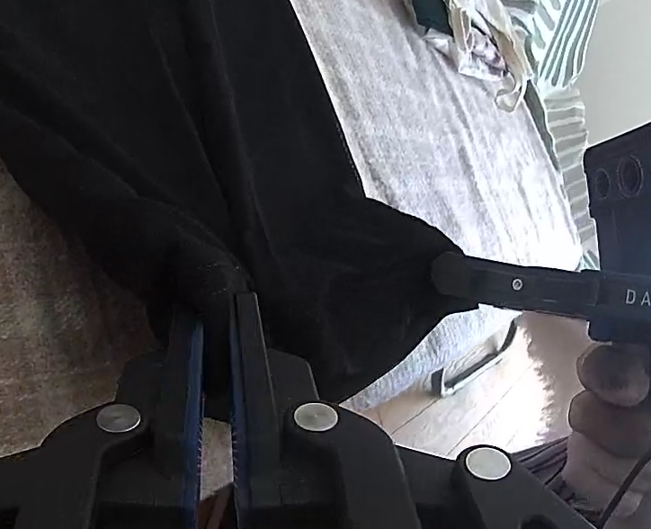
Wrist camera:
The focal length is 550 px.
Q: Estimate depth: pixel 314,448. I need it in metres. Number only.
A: 0.080
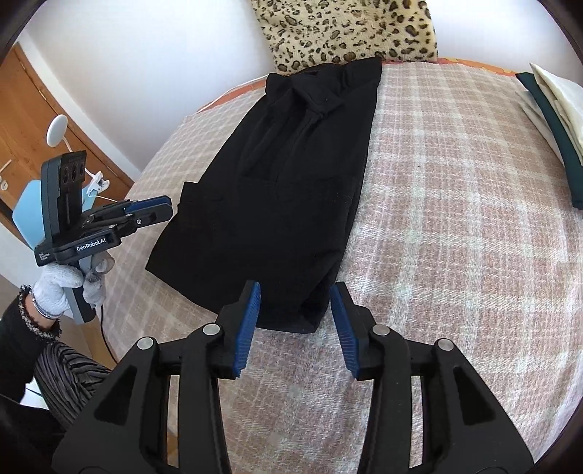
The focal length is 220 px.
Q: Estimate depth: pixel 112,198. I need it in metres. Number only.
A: 1.234
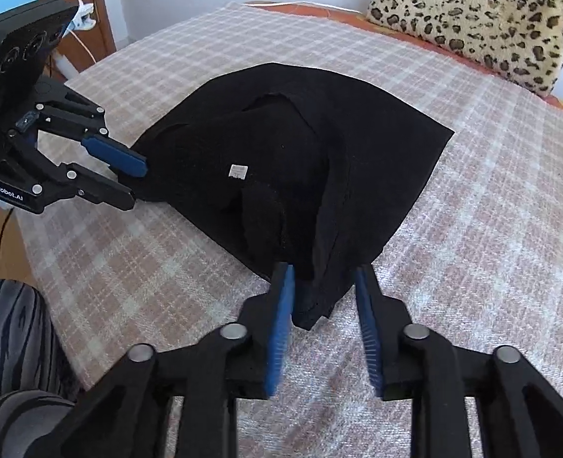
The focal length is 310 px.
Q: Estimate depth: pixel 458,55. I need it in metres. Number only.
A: 0.380
